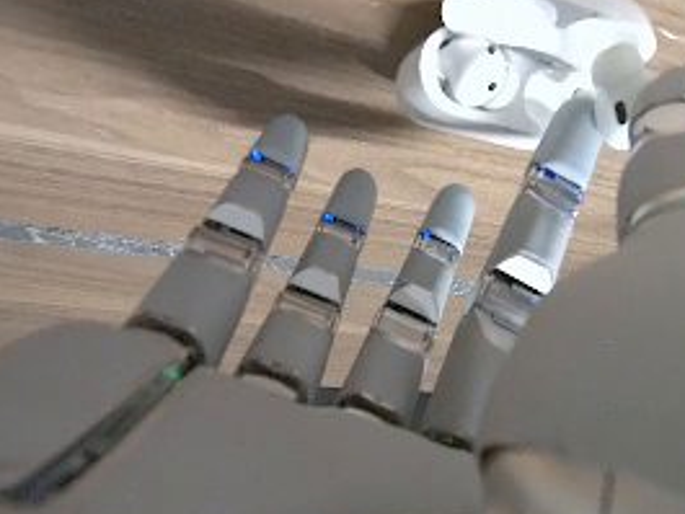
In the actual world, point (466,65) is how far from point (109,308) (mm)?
283 mm or so.
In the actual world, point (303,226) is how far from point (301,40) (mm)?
106 mm or so.
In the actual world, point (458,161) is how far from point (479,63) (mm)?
81 mm or so.
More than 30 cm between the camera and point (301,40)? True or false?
False
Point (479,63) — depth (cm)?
Depth: 14 cm.
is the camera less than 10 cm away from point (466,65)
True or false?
False
